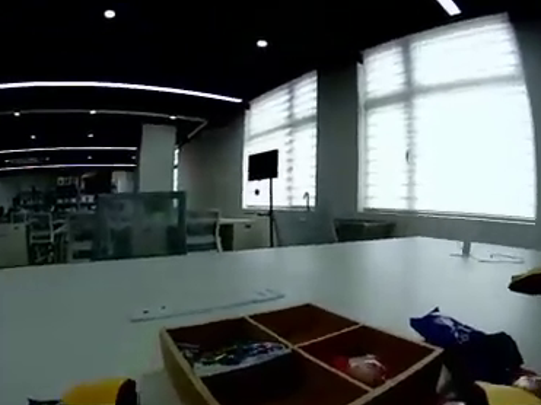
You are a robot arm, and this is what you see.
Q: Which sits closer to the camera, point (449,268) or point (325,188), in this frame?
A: point (449,268)
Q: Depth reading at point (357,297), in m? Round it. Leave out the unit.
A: 0.6
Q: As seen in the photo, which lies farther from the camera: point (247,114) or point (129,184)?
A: point (129,184)
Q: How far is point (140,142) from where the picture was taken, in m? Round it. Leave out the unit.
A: 5.4
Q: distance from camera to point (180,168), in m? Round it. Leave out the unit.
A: 6.6
